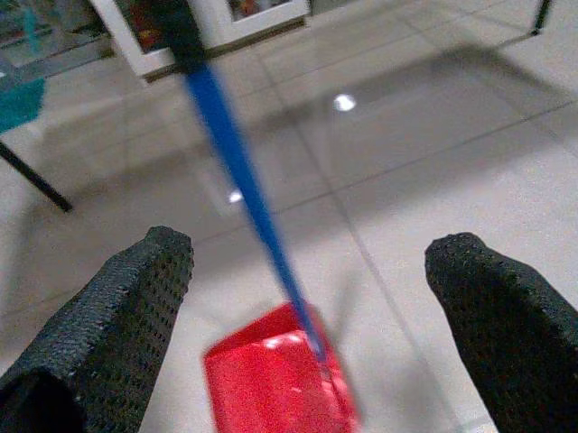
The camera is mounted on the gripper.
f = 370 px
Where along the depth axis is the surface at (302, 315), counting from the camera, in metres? I'd say 0.429 metres.
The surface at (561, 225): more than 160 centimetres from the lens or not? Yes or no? No
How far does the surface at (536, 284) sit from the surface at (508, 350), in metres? Around 0.014 metres.
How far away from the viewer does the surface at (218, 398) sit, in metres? Roughly 0.676 metres from the viewpoint.
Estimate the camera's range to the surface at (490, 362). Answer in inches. The surface at (490, 362) sits about 3.0 inches away.
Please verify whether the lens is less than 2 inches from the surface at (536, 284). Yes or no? No
